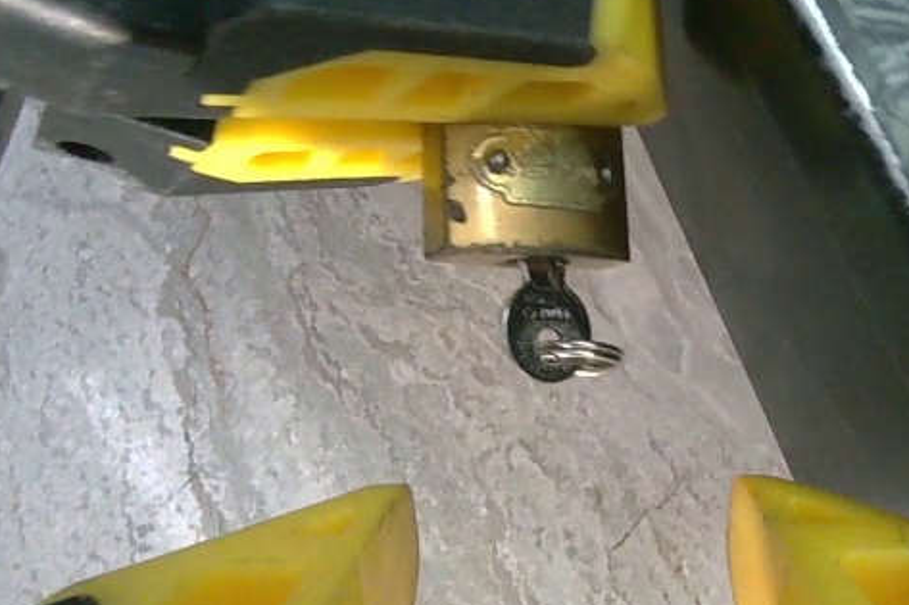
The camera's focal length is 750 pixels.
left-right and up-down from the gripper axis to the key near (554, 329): left 0.3 cm, up 2.2 cm
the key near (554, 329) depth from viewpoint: 9.1 cm
